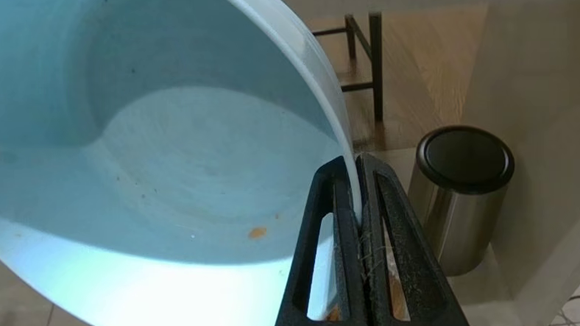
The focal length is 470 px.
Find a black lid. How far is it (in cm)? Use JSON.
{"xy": [462, 156], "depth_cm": 100.1}
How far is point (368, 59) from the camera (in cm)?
181.8
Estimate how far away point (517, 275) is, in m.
1.07
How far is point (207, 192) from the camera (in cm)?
18.3
